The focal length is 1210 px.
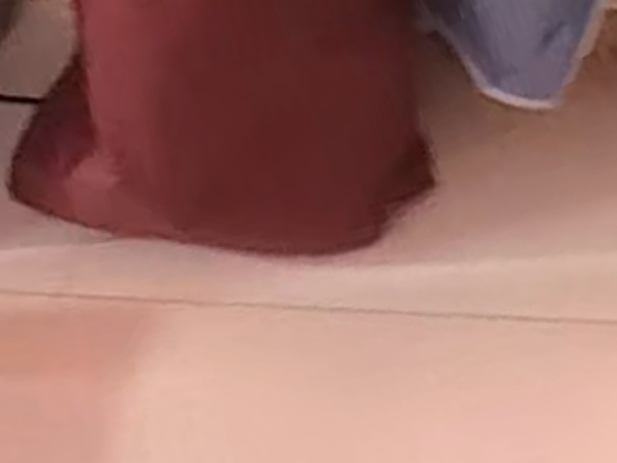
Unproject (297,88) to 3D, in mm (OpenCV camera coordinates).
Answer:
(-11, -144, 1205)

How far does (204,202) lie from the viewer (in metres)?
1.331

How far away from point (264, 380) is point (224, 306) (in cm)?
9.3

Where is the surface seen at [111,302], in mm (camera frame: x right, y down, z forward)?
(-198, 71, 1208)

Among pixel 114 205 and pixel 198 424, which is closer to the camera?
pixel 198 424

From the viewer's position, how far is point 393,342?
45.86 inches

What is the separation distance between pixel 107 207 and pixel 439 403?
0.414 m

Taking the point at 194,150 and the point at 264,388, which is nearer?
the point at 264,388

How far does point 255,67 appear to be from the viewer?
1191 mm

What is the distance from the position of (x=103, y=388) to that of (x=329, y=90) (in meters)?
0.367

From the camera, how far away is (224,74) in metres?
1.203

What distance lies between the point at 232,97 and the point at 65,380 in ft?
1.076

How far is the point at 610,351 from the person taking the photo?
1.153m

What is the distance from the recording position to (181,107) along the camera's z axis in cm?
125.9

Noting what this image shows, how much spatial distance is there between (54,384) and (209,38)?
0.366 metres

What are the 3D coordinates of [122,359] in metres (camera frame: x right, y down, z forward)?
(-0.181, 0.125, 1.175)

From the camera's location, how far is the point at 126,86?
125.0cm

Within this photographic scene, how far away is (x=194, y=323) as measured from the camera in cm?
119.8

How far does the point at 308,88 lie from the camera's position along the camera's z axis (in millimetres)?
1206

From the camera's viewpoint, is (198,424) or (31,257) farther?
(31,257)

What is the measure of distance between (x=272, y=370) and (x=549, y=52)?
16.59 inches
